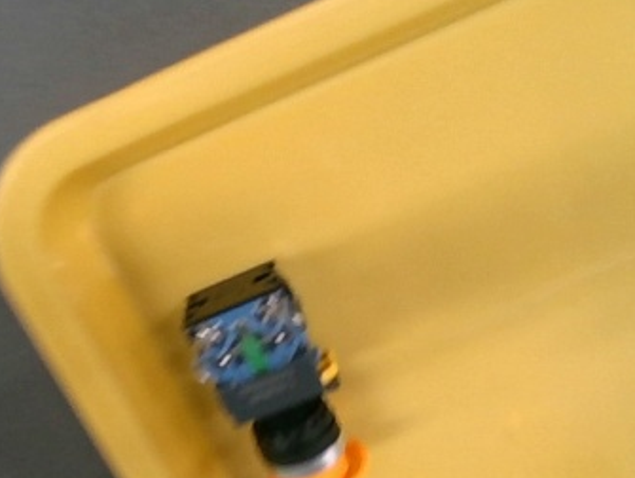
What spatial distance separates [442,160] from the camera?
0.244 metres

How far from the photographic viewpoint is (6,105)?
22.1cm

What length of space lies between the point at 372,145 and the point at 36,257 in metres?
0.109

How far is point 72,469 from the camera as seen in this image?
0.861ft

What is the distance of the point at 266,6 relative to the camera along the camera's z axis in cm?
22.4

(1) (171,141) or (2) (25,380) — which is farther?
(2) (25,380)

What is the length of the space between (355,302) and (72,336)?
96 millimetres

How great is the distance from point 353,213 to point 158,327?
0.251 feet

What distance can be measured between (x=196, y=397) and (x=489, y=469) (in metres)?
0.118

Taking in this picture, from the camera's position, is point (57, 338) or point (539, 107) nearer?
point (57, 338)

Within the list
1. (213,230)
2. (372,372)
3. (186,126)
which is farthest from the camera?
(372,372)

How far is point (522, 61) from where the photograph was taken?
9.40 inches

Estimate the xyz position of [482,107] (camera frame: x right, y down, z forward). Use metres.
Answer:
(0.051, -0.041, 0.241)

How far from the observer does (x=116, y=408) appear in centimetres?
22.5

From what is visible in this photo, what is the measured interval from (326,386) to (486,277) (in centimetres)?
7.0

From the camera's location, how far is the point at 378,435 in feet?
0.896

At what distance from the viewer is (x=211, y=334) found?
217mm

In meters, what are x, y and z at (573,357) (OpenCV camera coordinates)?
(0.092, 0.043, 0.274)

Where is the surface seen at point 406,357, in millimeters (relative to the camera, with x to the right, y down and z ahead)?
(31, 43, 265)

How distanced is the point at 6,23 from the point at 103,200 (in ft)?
0.193

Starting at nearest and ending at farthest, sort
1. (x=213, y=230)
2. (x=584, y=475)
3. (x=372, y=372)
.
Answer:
1. (x=213, y=230)
2. (x=372, y=372)
3. (x=584, y=475)

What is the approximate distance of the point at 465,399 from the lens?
273 mm

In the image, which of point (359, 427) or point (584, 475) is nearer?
point (359, 427)
